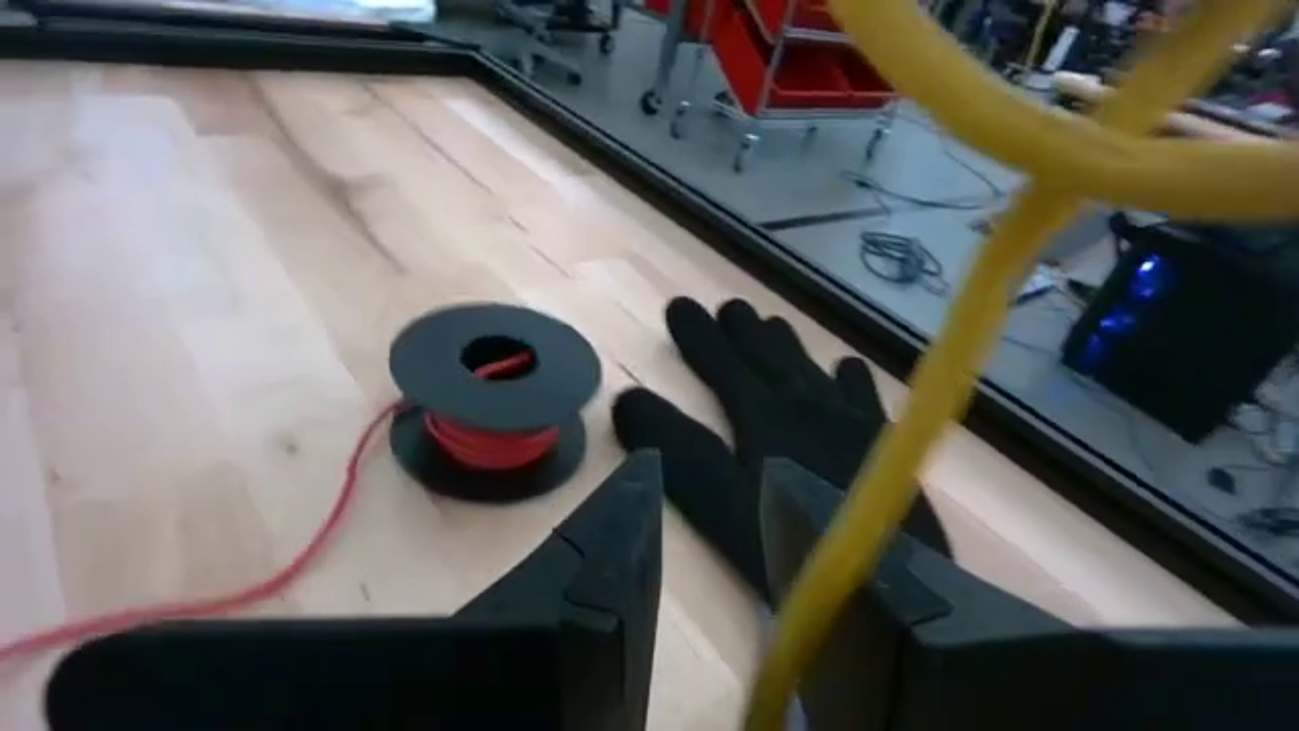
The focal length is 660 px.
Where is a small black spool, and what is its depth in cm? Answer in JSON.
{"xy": [471, 336], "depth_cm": 22.1}
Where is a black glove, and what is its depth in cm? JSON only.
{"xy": [804, 417], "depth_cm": 25.6}
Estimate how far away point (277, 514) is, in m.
0.188
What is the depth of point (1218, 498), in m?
1.679
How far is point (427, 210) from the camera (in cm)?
35.8
